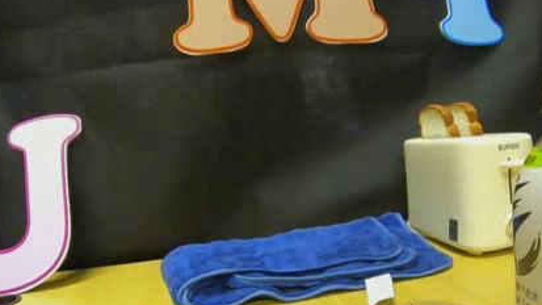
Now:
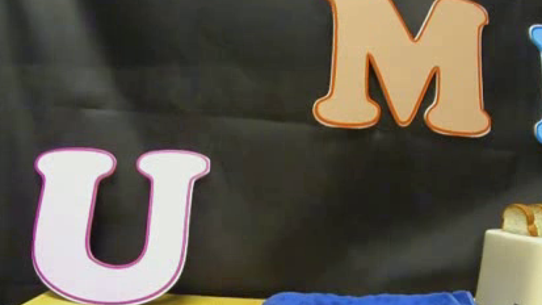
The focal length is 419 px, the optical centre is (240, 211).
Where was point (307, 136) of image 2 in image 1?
[178, 71]
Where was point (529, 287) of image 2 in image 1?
[463, 196]
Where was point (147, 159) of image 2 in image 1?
[17, 132]
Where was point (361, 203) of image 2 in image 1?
[253, 134]
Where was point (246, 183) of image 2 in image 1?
[122, 135]
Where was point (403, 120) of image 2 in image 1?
[281, 35]
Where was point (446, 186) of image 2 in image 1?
[349, 100]
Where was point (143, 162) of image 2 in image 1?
[14, 135]
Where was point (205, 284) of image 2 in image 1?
[100, 253]
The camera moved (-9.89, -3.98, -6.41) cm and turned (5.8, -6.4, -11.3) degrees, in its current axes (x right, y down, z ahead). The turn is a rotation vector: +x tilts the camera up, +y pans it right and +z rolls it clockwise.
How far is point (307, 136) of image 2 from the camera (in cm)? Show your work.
Same point in image 1: (178, 71)
Lens distortion: too large to triangulate
Depth by eye ~ 69.4 cm
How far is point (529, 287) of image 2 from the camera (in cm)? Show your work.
Same point in image 1: (463, 196)
Lens distortion: too large to triangulate
Depth by eye ~ 49.7 cm
